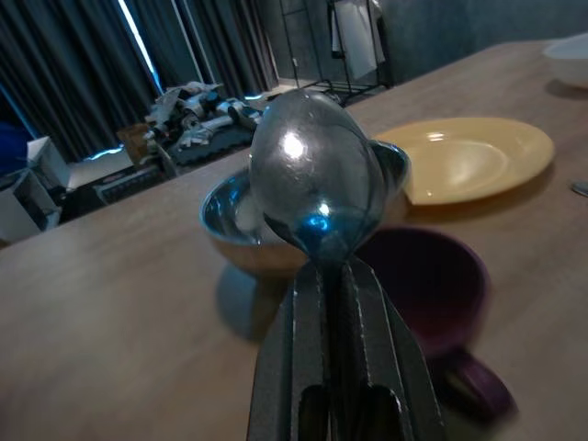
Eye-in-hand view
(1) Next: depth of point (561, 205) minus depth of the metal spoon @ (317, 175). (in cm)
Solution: 19.6 centimeters
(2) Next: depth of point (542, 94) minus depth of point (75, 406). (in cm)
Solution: 25.5 centimeters
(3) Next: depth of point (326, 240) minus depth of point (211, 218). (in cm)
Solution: -20.4 centimeters
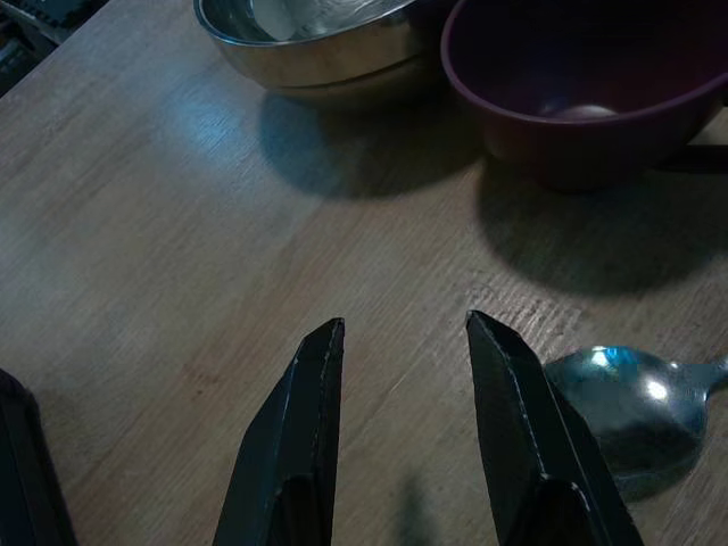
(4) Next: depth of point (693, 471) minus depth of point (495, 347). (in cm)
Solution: 4.3 centimeters
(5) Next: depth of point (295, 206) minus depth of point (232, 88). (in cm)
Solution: -7.1 centimeters
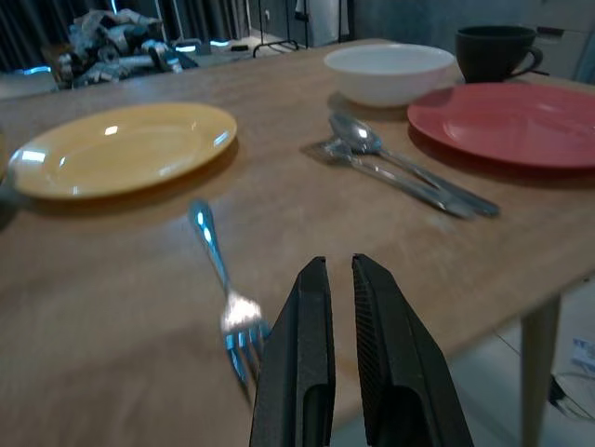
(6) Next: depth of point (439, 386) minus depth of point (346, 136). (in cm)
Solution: -31.0 centimeters
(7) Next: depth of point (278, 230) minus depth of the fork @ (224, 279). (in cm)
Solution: 3.7 centimeters
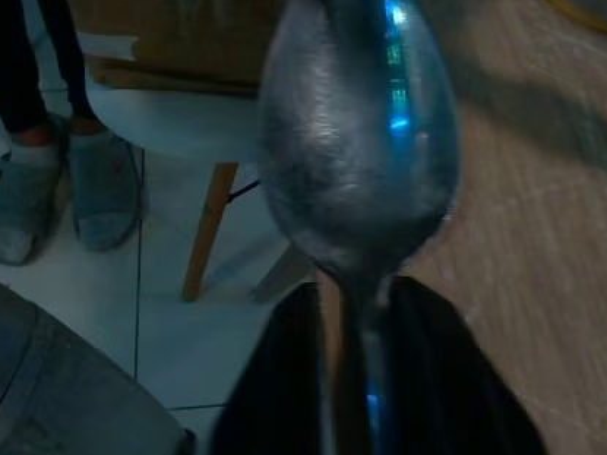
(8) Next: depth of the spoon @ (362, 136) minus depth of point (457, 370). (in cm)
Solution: 3.0 centimeters
